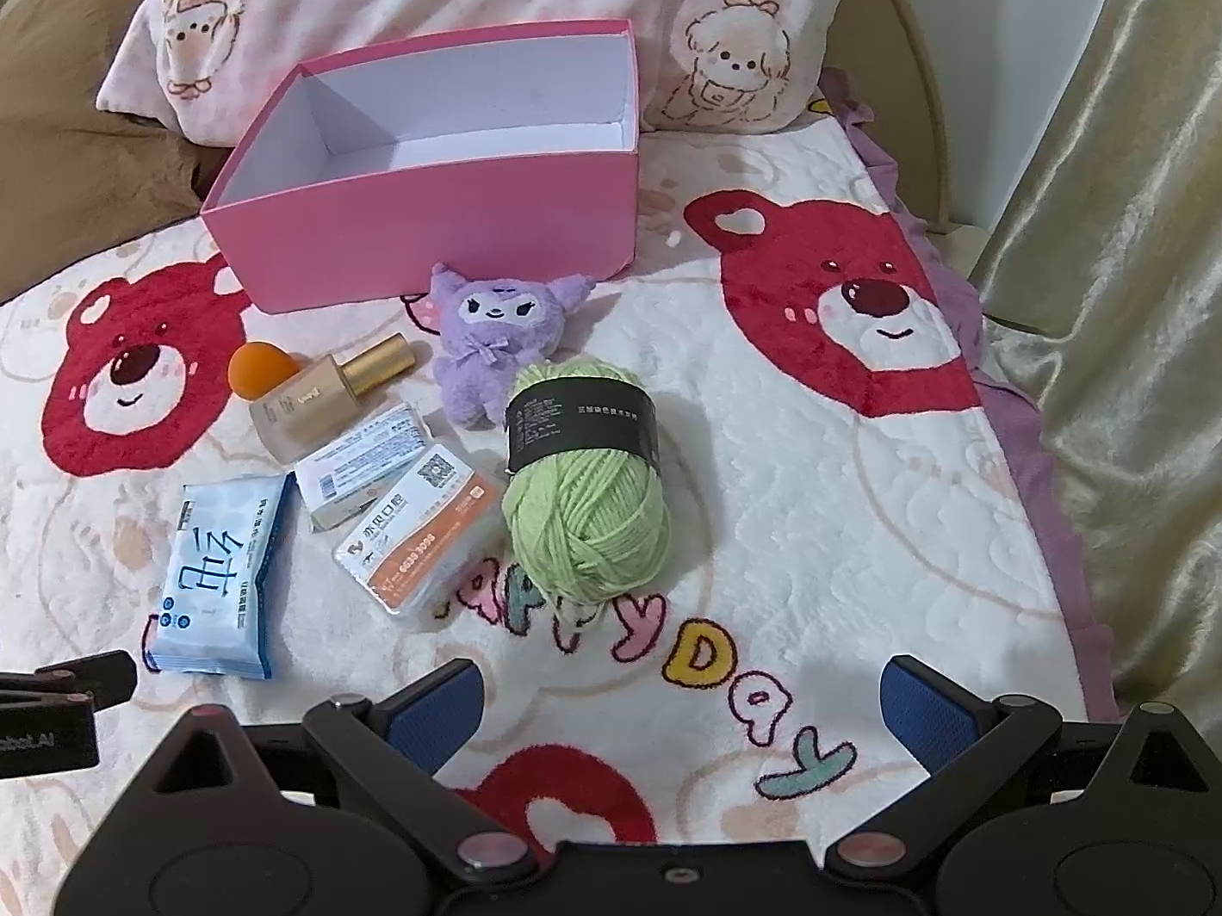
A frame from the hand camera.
Question: Suppose the lens faces south horizontally: is the pink box seen at x=366, y=185 more to the east or west of the image centre?
Answer: east

Question: If the photo were rotated 180 degrees, which side of the blue wipes pack would the green yarn ball be on, left or right?
Answer: left

Question: If the box drawn around the blue wipes pack is expanded until it covers the purple plush too, which vertical edge of the box stays where it was, the left or right one?
Answer: left

Question: If crop_x is updated from the green yarn ball's center x to the gold cap seen at x=385, y=360's center x, does the crop move toward the right or left?
Answer: left

